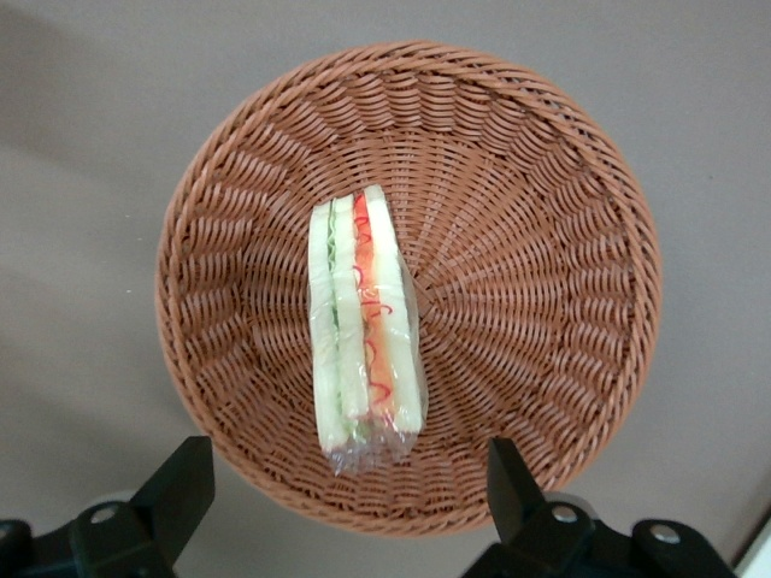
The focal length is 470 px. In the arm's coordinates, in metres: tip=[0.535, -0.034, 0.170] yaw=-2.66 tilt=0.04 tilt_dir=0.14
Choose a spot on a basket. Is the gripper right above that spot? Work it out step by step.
Basket: at (542, 241)
Spot straight below the gripper: (364, 398)
Gap right in the picture ≈ 0.108 m
Gap up in the picture ≈ 0.064 m
Picture right, in the arm's axes = (cos(yaw), sin(yaw)) = (cos(-2.66), sin(-2.66)) = (-0.886, -0.463)
Picture up, in the arm's axes = (-sin(yaw), cos(yaw)) = (0.463, -0.886)
Move = gap right * picture right + gap up * picture up = 0.108 * (-0.886, -0.463) + 0.064 * (0.463, -0.886) = (-0.066, -0.107) m
New position = tip + move = (0.535, -0.034) + (-0.066, -0.107) = (0.469, -0.141) m
Length of the move = sqrt((-0.066)^2 + (-0.107)^2) = 0.126 m
Lined up (within 0.02 m)? 0.126 >= 0.02, so no
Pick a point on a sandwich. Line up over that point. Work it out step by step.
Sandwich: at (364, 326)
Spot straight below the gripper: (364, 398)
Gap right in the picture ≈ -0.001 m
Gap up in the picture ≈ 0.028 m
Picture right, in the arm's axes = (cos(yaw), sin(yaw)) = (cos(-2.66), sin(-2.66)) = (-0.886, -0.463)
Picture up, in the arm's axes = (-sin(yaw), cos(yaw)) = (0.463, -0.886)
Move = gap right * picture right + gap up * picture up = -0.001 * (-0.886, -0.463) + 0.028 * (0.463, -0.886) = (0.014, -0.024) m
New position = tip + move = (0.535, -0.034) + (0.014, -0.024) = (0.549, -0.058) m
Length of the move = sqrt(0.014^2 + (-0.024)^2) = 0.028 m
Already lined up (within 0.02 m)? 0.028 >= 0.02, so no
